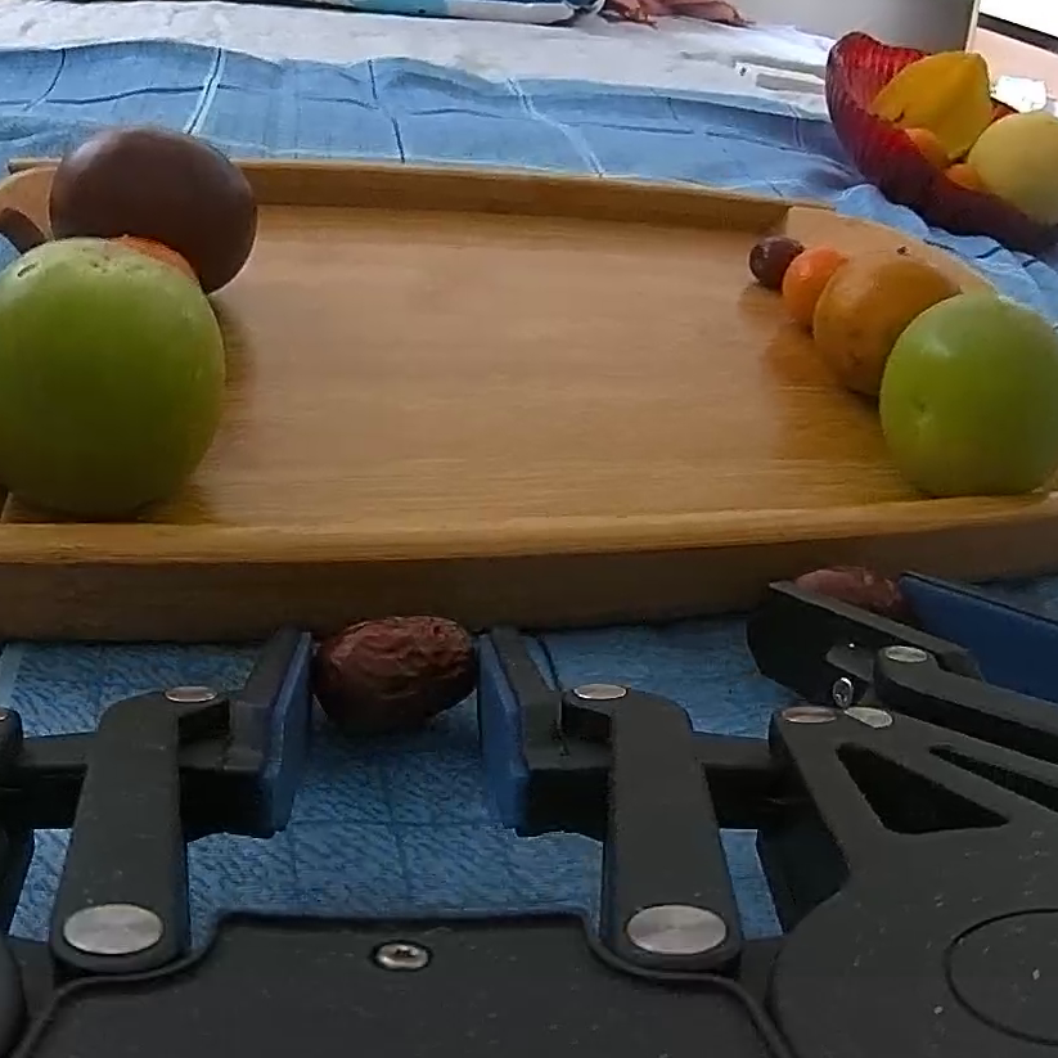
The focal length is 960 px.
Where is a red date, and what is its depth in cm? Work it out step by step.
Location: (394, 690)
Edges: (387, 619), (401, 731)
Span in the image = √((401 − 387)² + (731 − 619)²) = 113 px
Physical span ≈ 1.9 cm
Depth = focal length × physical span / span in the image = 960 × 1.9 / 113 = 16.1 cm
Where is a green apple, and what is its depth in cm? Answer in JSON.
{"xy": [91, 376], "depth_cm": 18.1}
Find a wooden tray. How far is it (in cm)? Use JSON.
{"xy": [484, 382], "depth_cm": 27.6}
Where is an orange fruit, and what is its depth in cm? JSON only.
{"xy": [876, 318], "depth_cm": 26.9}
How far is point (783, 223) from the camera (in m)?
0.427
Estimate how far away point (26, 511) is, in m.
0.201
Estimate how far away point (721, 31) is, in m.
1.360
